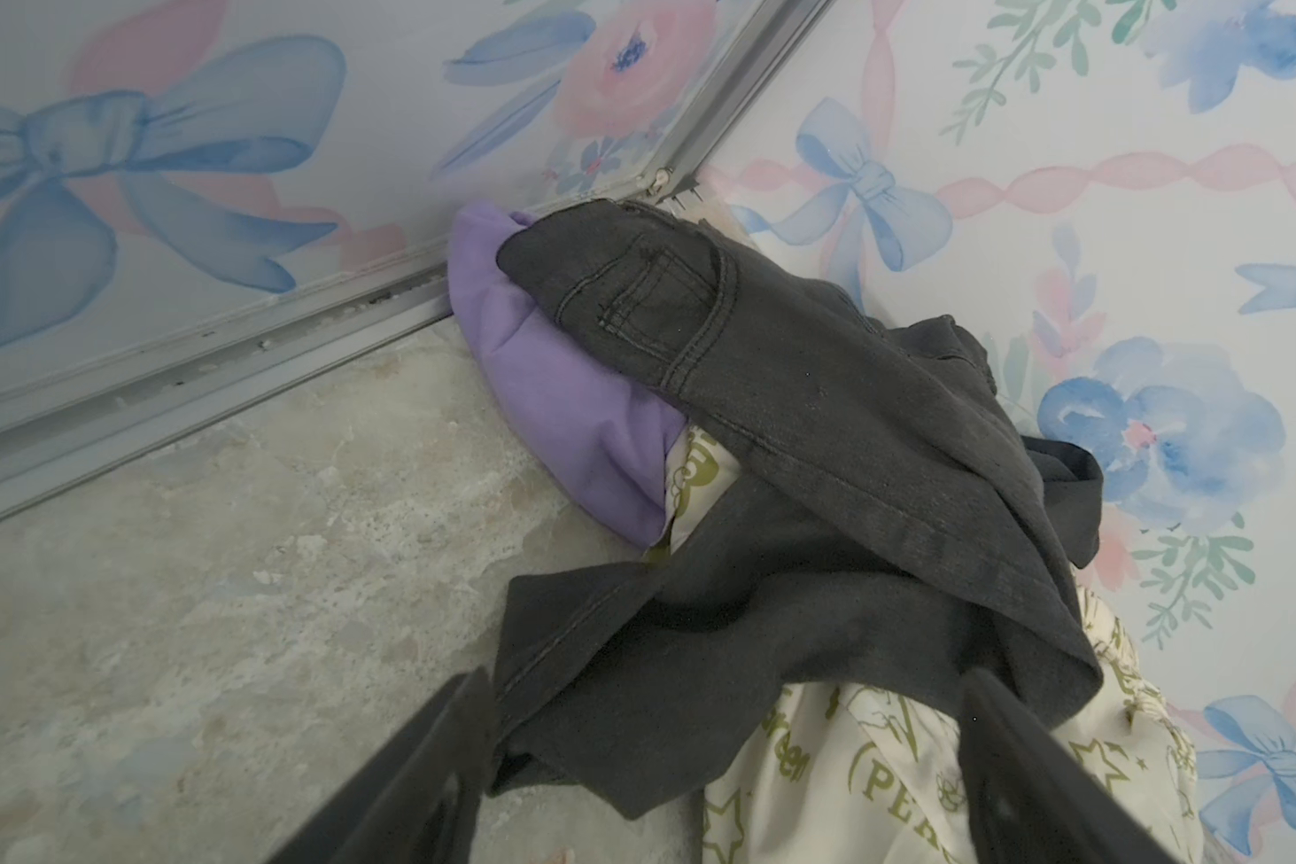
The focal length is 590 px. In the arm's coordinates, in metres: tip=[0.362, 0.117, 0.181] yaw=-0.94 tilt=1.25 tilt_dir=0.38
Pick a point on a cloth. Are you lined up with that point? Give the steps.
Cloth: at (596, 426)
Spot straight below the gripper: (413, 808)
Error right in the image ≈ 0.024 m
Error up in the image ≈ 0.125 m
Image right, in the arm's axes = (cos(yaw), sin(yaw)) = (cos(-0.94), sin(-0.94)) = (0.590, -0.808)
Image up, in the arm's axes = (-sin(yaw), cos(yaw)) = (0.808, 0.590)
Move = error right × image right + error up × image up = 0.024 × (0.590, -0.808) + 0.125 × (0.808, 0.590) = (0.115, 0.054) m
Goal = tip + move = (0.362, 0.117) + (0.115, 0.054) = (0.477, 0.171) m
Length of the move = √(0.115² + 0.054²) = 0.127 m
Lined up (within 0.02 m)? 0.127 ≥ 0.02, so no
